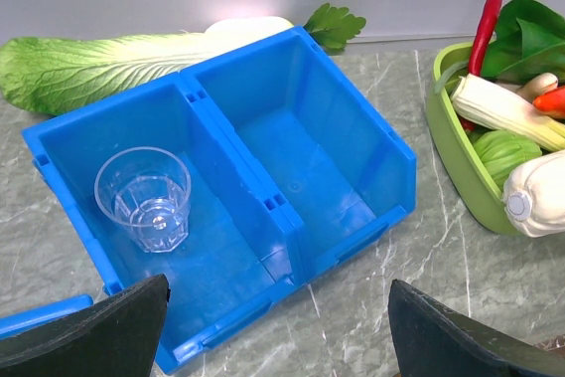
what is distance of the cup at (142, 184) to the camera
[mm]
From where the picture was taken, the cup at (142, 184) is about 401 millimetres away.
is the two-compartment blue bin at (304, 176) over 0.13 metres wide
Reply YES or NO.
YES.
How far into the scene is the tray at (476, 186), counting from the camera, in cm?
Measured from the camera, the tray at (476, 186) is 46.0 centimetres away.
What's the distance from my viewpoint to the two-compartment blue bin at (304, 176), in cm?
Seen from the camera, the two-compartment blue bin at (304, 176) lies at a depth of 48.7 centimetres.
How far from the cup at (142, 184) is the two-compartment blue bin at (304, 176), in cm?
The estimated distance from the cup at (142, 184) to the two-compartment blue bin at (304, 176) is 19.2 centimetres.
